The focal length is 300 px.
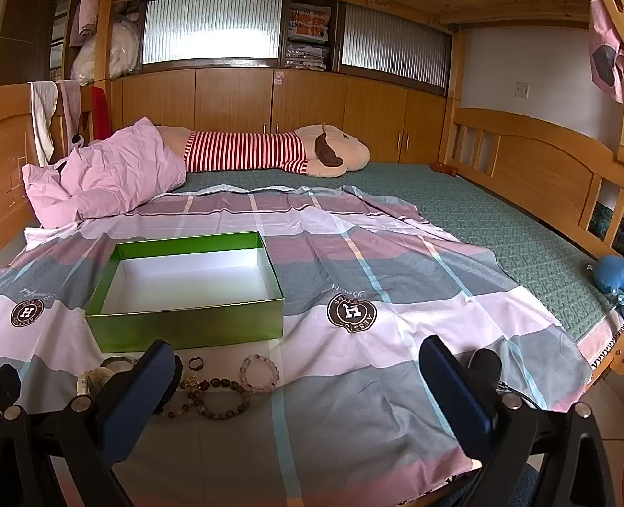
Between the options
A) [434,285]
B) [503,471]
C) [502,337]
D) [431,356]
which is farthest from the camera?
[434,285]

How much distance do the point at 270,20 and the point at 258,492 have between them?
1.726 metres

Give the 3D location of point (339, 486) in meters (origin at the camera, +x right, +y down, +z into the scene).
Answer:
(0.030, 0.228, 0.223)

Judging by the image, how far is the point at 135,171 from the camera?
76.8 cm

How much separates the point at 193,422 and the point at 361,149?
4.194 ft

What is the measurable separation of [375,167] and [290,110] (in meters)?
0.523

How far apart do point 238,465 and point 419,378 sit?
0.829ft

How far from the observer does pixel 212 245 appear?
0.520 meters

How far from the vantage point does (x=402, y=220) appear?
83.4cm

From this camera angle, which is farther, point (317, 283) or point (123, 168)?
point (123, 168)

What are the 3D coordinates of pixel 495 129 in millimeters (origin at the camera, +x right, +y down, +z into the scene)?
(971, -649, 1240)

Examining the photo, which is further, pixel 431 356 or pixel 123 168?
pixel 123 168

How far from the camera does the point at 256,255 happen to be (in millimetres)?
560

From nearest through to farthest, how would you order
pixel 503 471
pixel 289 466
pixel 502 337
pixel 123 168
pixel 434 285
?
pixel 503 471
pixel 289 466
pixel 502 337
pixel 434 285
pixel 123 168

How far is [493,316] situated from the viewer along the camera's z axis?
476 mm

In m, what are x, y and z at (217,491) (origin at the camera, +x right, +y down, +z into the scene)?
(-0.088, 0.231, 0.206)

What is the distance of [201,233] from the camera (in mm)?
678

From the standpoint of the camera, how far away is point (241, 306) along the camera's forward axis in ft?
1.185

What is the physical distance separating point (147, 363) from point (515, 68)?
1.787 metres

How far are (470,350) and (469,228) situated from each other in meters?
0.586

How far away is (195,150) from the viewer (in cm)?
111.1

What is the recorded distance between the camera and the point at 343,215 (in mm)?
823
